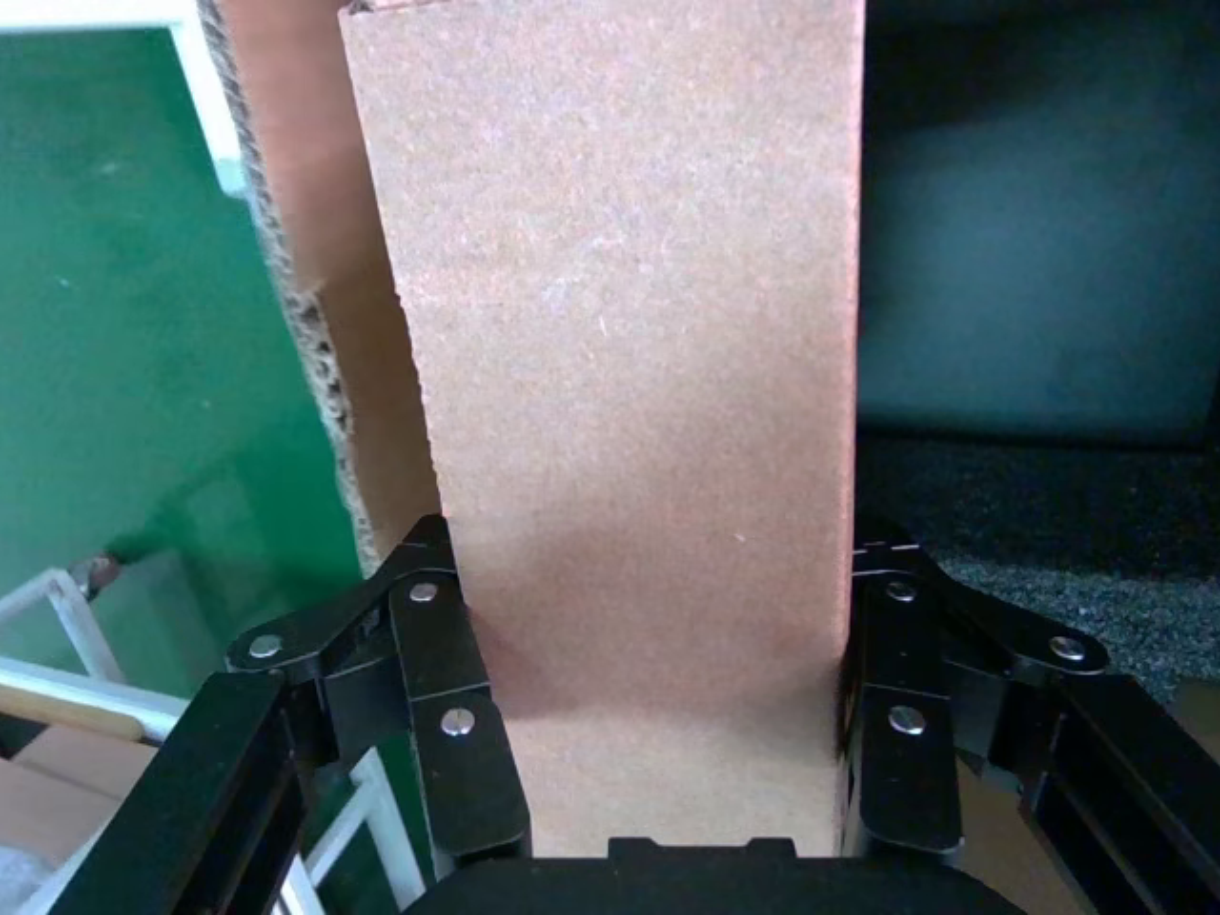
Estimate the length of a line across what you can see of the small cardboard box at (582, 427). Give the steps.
Actual size ≈ 5.7 cm
Edge pixels: (427, 427), (853, 427)
Size in the image = 853 - 427 = 426 px
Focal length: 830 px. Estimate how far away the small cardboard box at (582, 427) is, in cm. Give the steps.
Depth = focal length × actual size / size in the image = 830 × 5.7 / 426 = 11.1 cm
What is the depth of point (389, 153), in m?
0.101
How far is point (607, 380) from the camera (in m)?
0.108
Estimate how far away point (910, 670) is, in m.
0.108
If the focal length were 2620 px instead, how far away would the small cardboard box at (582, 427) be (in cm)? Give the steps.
Depth = focal length × actual size / size in the image = 2620 × 5.7 / 426 = 35.1 cm
